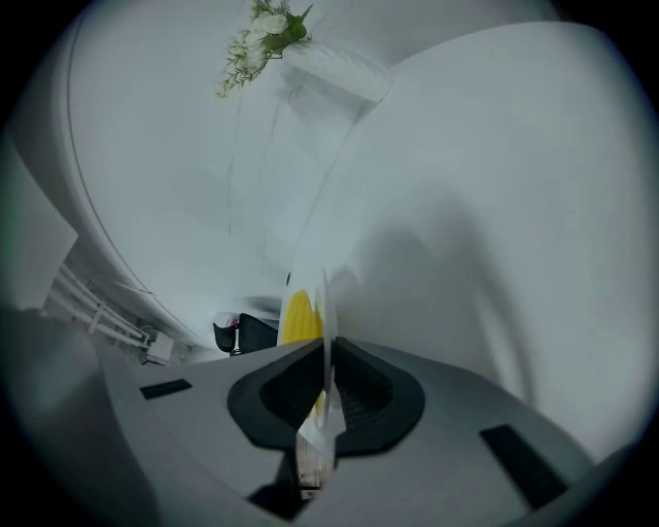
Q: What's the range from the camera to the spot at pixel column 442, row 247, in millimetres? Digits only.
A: 89
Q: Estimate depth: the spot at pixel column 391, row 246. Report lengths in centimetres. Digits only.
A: 13.4
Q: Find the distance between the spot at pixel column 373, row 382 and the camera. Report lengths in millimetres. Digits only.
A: 68
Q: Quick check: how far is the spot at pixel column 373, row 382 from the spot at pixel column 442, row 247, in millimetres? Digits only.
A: 91
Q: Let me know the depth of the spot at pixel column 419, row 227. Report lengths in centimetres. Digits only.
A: 10.8
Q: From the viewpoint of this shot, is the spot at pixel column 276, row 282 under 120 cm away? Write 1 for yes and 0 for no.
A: 1
